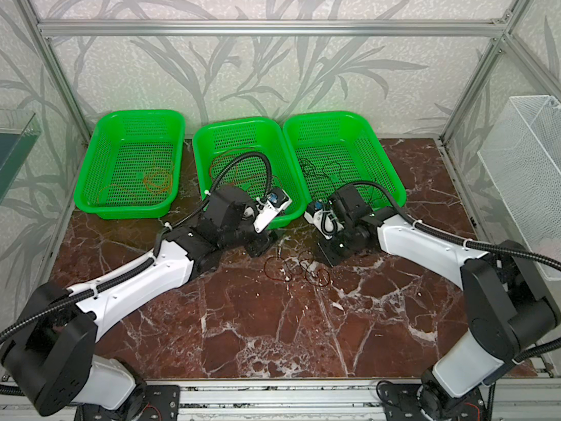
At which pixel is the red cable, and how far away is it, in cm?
(211, 167), 115.9 cm
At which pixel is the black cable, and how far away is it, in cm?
(315, 168), 114.2 cm
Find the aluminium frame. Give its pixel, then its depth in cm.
(501, 29), 96.5 cm
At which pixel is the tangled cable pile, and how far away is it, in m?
(296, 268), 0.950 m
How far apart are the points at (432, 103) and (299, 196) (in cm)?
57.0
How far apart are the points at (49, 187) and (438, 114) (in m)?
1.207
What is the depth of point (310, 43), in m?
1.031
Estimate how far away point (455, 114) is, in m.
1.194
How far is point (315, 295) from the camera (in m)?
0.900
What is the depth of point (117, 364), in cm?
64.0
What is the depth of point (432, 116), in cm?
122.5
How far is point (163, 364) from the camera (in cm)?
80.6
